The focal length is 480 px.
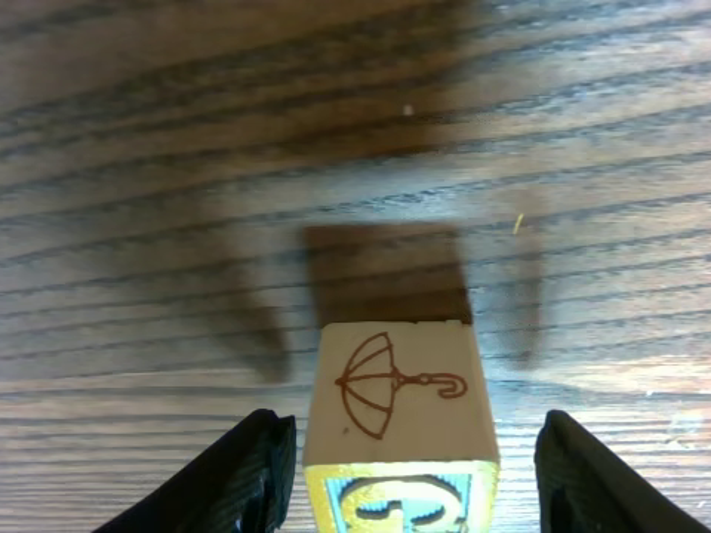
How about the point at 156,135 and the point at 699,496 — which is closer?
the point at 156,135

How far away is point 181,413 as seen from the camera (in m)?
0.12

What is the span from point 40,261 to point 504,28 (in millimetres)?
86

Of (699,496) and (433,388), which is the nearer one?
(433,388)

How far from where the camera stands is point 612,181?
2.93 inches

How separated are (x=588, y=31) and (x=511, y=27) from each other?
0.01 metres

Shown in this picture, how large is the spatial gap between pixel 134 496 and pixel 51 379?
4.9 centimetres

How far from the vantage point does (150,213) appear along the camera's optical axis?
0.271ft

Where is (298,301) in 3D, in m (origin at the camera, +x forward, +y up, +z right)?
(0.093, -0.007, -0.011)

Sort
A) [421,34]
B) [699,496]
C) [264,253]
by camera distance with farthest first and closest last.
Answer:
[699,496], [264,253], [421,34]

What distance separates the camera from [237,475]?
0.243 feet

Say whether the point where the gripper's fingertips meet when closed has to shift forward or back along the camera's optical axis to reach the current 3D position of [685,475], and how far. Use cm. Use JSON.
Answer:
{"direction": "forward", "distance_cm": 2.9}

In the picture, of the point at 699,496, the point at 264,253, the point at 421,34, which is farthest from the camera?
the point at 699,496

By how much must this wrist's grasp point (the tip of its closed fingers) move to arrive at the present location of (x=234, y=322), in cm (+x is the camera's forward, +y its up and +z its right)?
(0.2, 2.3, -3.1)

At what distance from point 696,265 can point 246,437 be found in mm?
86

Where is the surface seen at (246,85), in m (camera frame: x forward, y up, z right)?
(0.069, 0.026, -0.015)

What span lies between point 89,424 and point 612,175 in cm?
12.4

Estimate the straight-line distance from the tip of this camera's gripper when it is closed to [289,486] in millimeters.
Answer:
27

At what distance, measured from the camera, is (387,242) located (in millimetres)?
84

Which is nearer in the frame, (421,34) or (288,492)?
(421,34)

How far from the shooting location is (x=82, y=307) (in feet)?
0.32

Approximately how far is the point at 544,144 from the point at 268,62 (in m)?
0.04

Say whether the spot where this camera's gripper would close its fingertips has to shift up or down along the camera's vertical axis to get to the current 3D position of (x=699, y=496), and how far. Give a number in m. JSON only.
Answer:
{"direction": "down", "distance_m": 0.033}

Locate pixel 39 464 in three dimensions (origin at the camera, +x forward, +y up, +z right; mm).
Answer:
(129, -50, -80)

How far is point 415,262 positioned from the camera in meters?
0.09

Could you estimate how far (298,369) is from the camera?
104 millimetres

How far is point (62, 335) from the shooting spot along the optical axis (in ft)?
0.33
